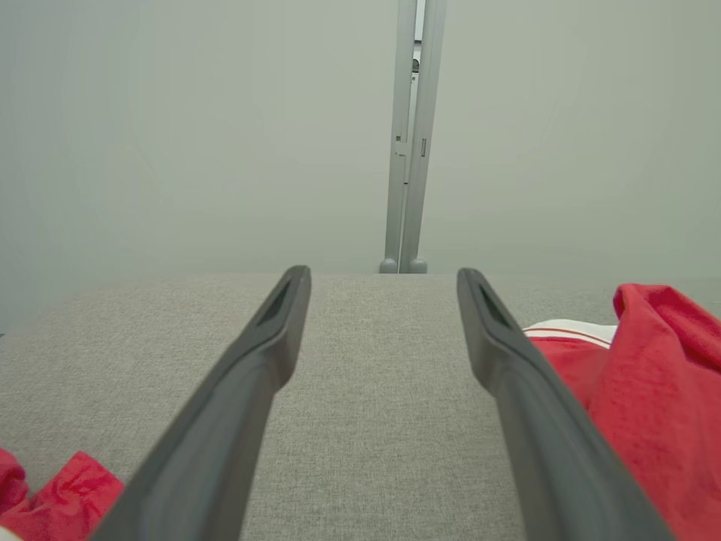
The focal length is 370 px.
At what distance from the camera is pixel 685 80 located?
2.260ft

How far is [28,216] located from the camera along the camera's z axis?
737 millimetres

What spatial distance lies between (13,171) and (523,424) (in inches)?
37.90

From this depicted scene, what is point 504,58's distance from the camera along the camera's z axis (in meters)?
0.656

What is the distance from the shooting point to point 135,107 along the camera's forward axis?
2.159 feet

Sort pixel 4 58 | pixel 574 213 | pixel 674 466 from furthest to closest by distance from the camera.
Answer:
1. pixel 574 213
2. pixel 4 58
3. pixel 674 466

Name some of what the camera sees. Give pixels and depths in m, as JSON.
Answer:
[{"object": "garment", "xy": [680, 421], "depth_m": 0.154}]

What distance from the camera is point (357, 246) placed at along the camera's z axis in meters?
0.815

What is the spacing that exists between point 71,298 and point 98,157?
1.268 feet

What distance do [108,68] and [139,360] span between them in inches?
22.91

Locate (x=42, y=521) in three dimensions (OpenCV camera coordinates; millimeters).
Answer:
(-151, 120, 173)

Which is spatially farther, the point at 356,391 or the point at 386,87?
the point at 386,87

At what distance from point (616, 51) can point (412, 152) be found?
0.435 metres

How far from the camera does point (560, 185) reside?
77.7cm

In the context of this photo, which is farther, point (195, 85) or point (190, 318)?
point (195, 85)

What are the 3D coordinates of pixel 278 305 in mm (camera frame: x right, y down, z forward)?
(-20, 8, 91)

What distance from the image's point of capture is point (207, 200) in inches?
29.42

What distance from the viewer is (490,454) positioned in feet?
0.798
